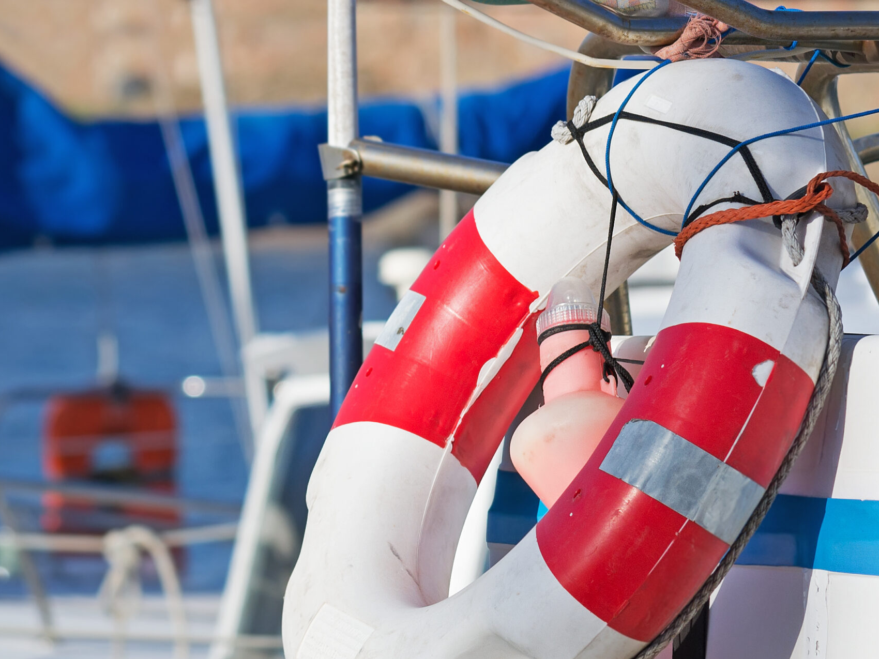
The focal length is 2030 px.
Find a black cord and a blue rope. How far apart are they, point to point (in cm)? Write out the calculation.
Black cord: at (694, 133), depth: about 174.7 cm
Blue rope: at (610, 152), depth: about 180.9 cm
Offset in the image plane: about 6.5 cm
Depth offset = 180.9 - 174.7 = 6.2 cm
Straight-line distance = sqrt(offset in the image plane^2 + depth offset^2) = sqrt(6.5^2 + 6.2^2) = 9.0 cm
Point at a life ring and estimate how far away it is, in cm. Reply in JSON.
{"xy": [637, 473], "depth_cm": 160.7}
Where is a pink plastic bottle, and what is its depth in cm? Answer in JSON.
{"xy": [564, 400], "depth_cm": 178.9}
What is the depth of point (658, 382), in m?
1.645
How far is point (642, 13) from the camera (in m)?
1.848
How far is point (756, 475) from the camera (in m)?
1.624
